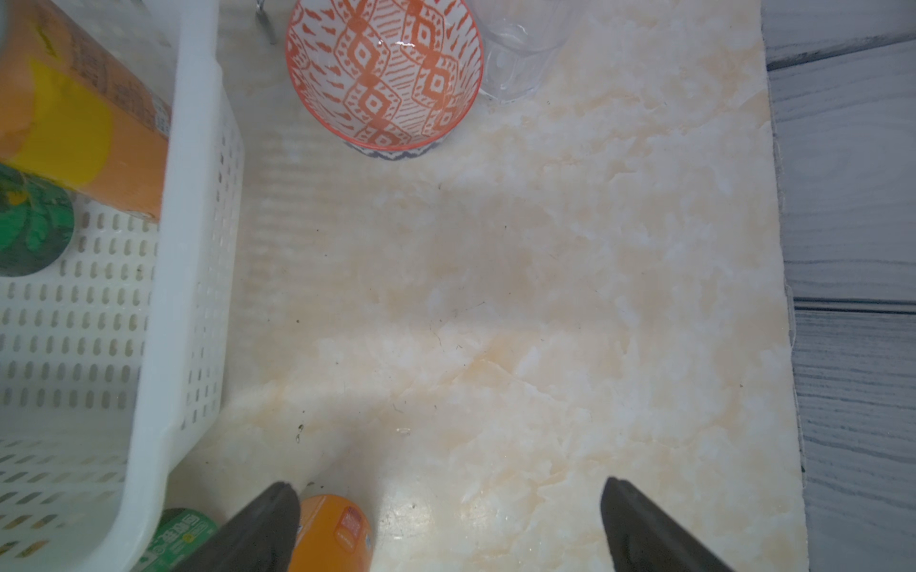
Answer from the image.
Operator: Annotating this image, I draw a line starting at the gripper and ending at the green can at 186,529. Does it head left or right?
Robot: left
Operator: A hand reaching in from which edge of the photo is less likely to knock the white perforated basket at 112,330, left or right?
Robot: right
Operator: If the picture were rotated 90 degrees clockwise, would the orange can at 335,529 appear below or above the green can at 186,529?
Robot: below
